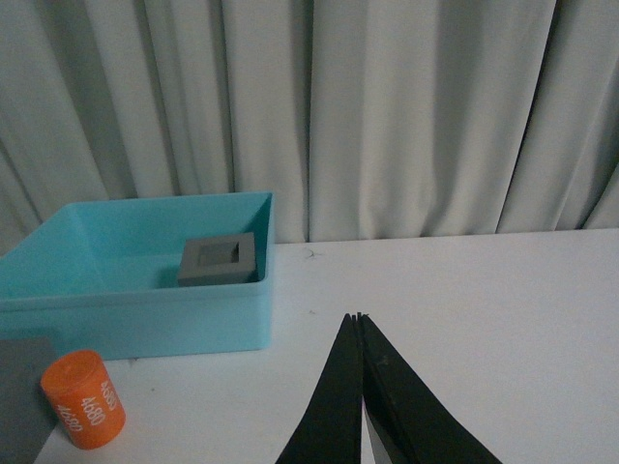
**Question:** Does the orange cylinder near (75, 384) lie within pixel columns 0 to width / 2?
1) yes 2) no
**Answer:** 1) yes

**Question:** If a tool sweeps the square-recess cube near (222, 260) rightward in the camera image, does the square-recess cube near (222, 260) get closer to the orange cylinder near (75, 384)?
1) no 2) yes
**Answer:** 1) no

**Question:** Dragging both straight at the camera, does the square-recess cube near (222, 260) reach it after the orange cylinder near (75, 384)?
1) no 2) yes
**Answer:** 2) yes

